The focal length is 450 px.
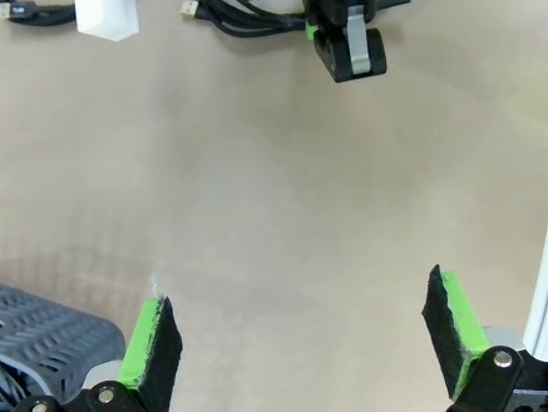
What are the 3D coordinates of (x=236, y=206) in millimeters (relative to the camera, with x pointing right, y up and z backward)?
(-26, 0, -322)

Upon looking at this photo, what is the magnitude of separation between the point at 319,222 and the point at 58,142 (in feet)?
0.692

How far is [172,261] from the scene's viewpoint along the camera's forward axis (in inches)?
12.86

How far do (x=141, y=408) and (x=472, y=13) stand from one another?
1.114 feet

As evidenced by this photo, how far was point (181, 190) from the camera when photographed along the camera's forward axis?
1.063 feet

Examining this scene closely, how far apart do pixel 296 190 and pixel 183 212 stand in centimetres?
8.3

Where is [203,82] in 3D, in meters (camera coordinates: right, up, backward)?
(-0.050, 0.090, -0.320)

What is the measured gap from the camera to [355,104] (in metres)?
0.313

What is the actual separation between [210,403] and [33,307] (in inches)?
6.14

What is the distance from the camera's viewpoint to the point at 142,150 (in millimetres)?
325

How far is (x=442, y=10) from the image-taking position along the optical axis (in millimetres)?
306

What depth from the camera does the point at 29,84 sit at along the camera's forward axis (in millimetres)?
329

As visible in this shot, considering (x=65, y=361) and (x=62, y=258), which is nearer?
(x=65, y=361)

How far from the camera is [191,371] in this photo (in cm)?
32.9

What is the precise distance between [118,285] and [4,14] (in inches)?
9.42

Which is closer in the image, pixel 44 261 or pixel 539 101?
pixel 539 101

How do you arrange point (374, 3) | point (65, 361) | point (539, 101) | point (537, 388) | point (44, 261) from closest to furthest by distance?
point (537, 388) < point (374, 3) < point (65, 361) < point (539, 101) < point (44, 261)

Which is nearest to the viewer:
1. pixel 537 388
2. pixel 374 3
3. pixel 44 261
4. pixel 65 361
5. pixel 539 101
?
pixel 537 388

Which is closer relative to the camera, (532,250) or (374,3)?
(374,3)

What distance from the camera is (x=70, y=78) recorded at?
12.85 inches

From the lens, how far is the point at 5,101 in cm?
33.1

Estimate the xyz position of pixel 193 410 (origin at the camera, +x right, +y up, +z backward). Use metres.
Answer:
(-0.061, -0.161, -0.331)

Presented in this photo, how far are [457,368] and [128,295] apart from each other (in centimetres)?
27.6
